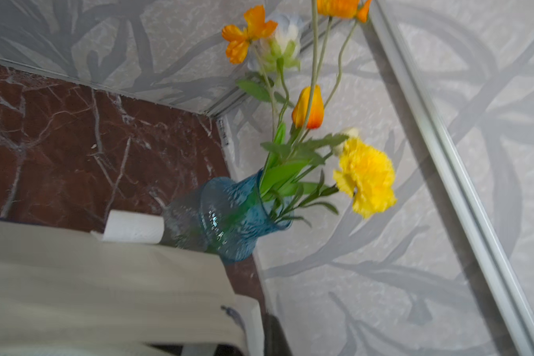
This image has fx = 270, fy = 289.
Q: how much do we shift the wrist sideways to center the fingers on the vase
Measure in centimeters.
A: 5.1 centimeters left.
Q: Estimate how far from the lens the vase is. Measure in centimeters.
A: 36.9 centimeters.
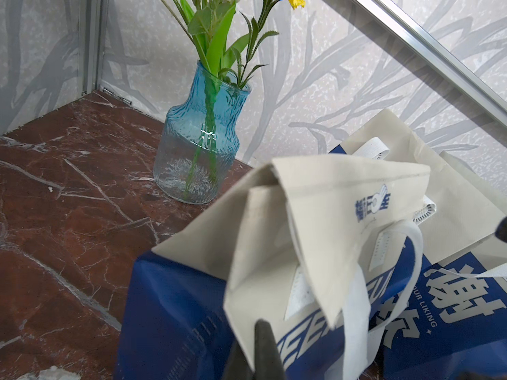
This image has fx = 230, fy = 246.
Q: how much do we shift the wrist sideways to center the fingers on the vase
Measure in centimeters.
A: 8.3 centimeters left.
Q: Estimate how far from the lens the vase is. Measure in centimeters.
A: 34.0 centimeters.
